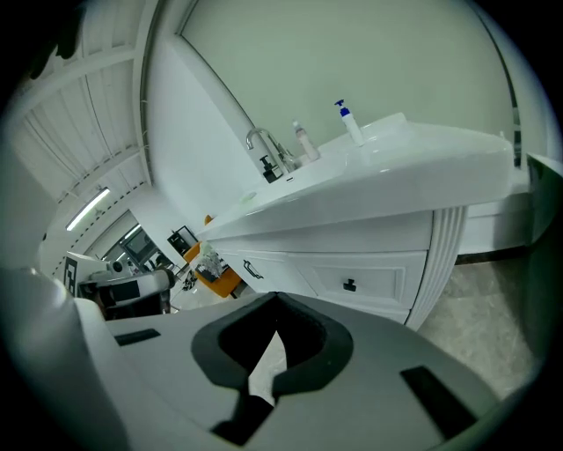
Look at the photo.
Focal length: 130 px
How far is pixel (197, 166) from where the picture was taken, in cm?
about 114.3 cm
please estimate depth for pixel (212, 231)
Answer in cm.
about 44.2 cm
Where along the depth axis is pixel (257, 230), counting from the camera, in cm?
about 25.9 cm
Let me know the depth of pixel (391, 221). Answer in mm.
about 141 mm
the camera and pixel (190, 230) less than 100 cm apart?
nope
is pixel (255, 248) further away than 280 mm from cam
yep
